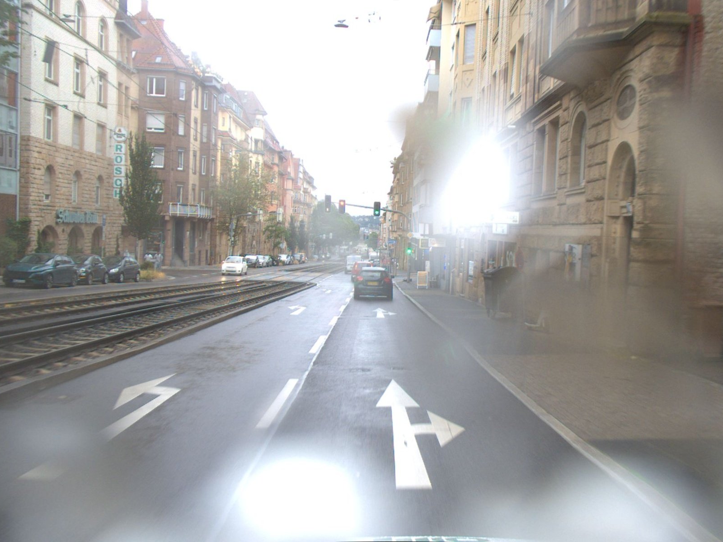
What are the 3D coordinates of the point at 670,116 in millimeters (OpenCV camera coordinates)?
(5048, -2403, 11710)

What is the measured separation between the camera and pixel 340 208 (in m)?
55.8

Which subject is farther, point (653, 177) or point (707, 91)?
point (653, 177)

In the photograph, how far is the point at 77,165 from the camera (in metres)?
45.7

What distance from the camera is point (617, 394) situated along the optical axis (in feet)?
27.7

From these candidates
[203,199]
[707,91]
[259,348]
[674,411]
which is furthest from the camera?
[203,199]

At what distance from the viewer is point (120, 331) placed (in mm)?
15928

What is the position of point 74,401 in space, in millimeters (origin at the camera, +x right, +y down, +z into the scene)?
(-3024, 1318, 7852)

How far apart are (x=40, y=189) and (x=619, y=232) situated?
3555 centimetres

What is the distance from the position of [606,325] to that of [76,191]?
4027 cm

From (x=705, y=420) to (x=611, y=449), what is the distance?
5.33 feet

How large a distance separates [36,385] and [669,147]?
388 inches

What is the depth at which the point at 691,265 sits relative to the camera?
11.8 m

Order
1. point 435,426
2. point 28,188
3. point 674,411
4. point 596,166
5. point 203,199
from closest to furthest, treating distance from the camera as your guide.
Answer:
point 435,426
point 674,411
point 596,166
point 28,188
point 203,199

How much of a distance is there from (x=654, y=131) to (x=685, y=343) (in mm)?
3376

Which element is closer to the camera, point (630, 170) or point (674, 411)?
point (674, 411)

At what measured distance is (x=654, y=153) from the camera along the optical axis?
38.6ft

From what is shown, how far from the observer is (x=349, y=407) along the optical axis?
25.9 feet

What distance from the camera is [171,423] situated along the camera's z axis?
22.7 feet

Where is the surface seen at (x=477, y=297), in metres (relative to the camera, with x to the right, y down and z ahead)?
(4.92, 1.09, 30.81)

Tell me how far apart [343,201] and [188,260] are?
933 inches

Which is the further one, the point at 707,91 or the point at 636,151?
the point at 636,151

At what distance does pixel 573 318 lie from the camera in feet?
54.1
